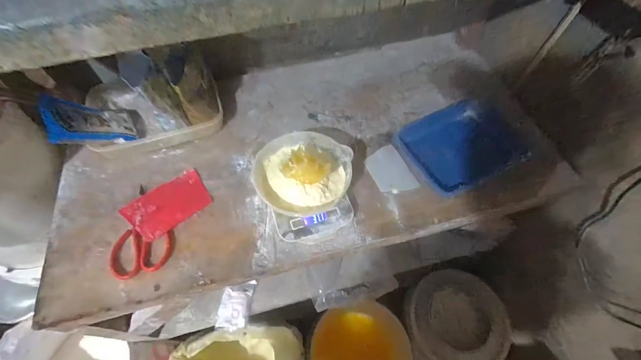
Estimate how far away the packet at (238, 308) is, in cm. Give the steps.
Opposite edges: (255, 280), (216, 329)
Real size ~ 16.4 cm
Size in the image = sqrt((255 - 216)**2 + (329 - 280)**2) = 63 px
Focal length ~ 310 px
Depth = focal length * real size / size in the image = 310 * 16.4 / 63 = 80.7 cm
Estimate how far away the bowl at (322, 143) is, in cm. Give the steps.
Opposite edges: (250, 174), (352, 173)
Real size ~ 18.1 cm
Size in the image = sqrt((352 - 250)**2 + (174 - 173)**2) = 102 px
Depth = focal length * real size / size in the image = 310 * 18.1 / 102 = 55.0 cm
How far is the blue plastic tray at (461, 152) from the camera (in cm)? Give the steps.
Opposite edges: (408, 167), (504, 117)
Real size ~ 22.6 cm
Size in the image = sqrt((504 - 408)**2 + (167 - 117)**2) = 108 px
Depth = focal length * real size / size in the image = 310 * 22.6 / 108 = 64.9 cm
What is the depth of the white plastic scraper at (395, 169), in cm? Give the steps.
Opposite edges: (381, 147), (410, 190)
Real size ~ 10.5 cm
Size in the image = sqrt((410 - 381)**2 + (190 - 147)**2) = 52 px
Depth = focal length * real size / size in the image = 310 * 10.5 / 52 = 62.6 cm
